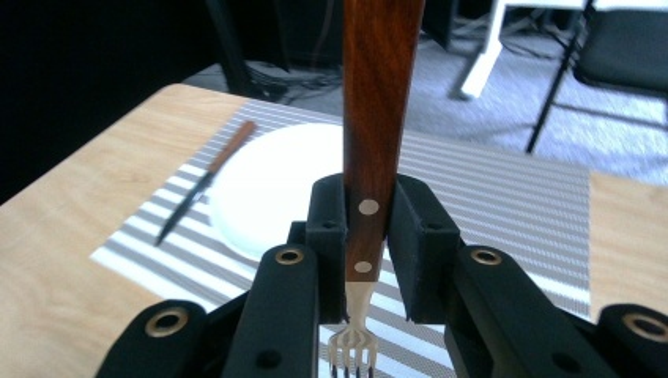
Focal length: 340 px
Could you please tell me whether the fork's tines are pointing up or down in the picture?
Pointing down

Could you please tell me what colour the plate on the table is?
The plate is white.

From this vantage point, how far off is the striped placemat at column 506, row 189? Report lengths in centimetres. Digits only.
35.3

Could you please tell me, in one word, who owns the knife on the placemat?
Unknown

